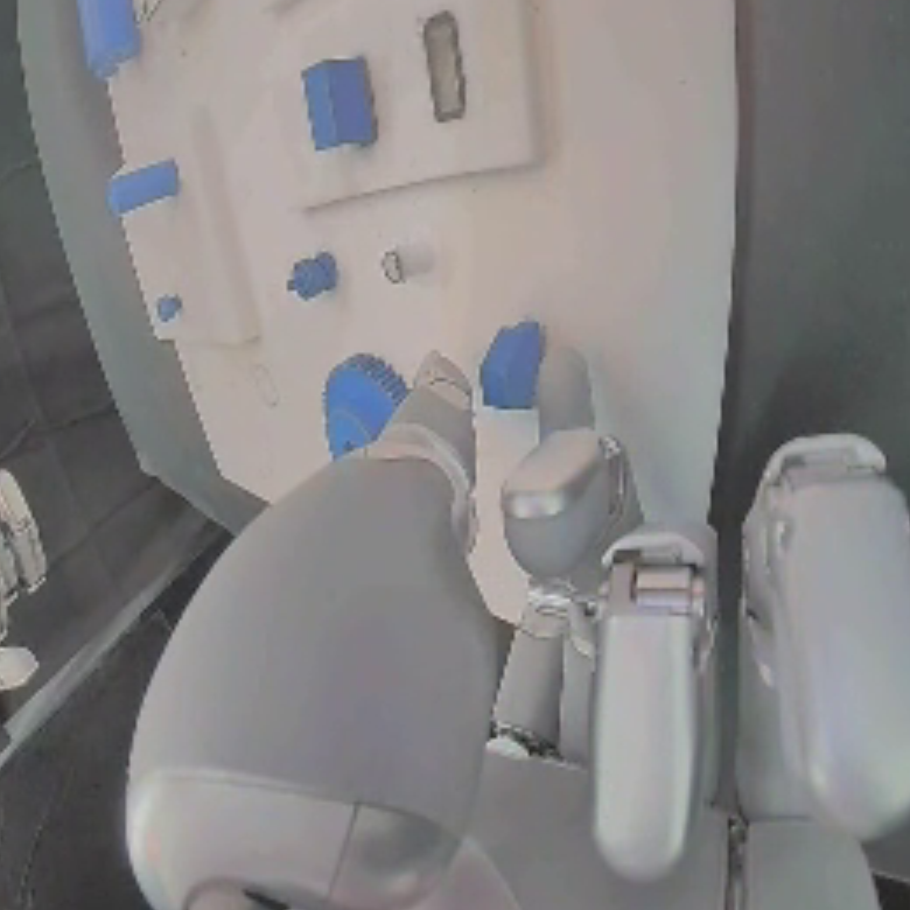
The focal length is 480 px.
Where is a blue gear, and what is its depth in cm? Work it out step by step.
Pixel: (362, 390)
Endpoints: (329, 435), (386, 364)
Size in the image = √((386 - 329)² + (435 - 364)²) = 91 px
Physical size ≈ 3.9 cm
Depth = focal length × physical size / size in the image = 480 × 3.9 / 91 = 20.6 cm
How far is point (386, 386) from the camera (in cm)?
18.8
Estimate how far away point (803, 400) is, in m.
0.111
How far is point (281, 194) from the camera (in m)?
0.187
